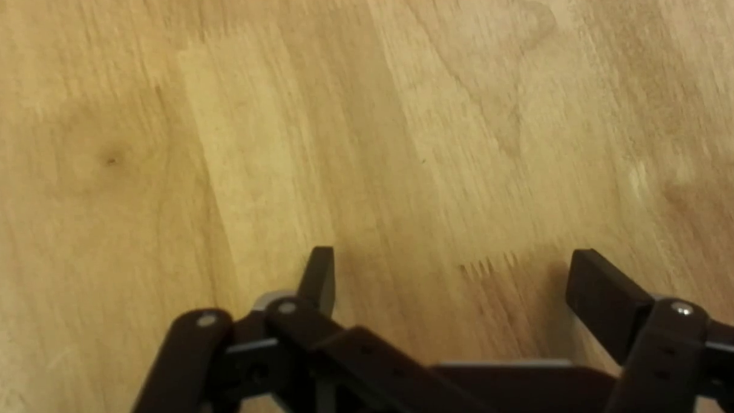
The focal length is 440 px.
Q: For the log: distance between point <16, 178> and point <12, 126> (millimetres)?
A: 19 mm
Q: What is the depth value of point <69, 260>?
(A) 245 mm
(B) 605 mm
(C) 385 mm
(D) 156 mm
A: (D) 156 mm
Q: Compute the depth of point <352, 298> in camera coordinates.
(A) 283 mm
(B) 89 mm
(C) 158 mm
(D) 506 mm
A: (C) 158 mm
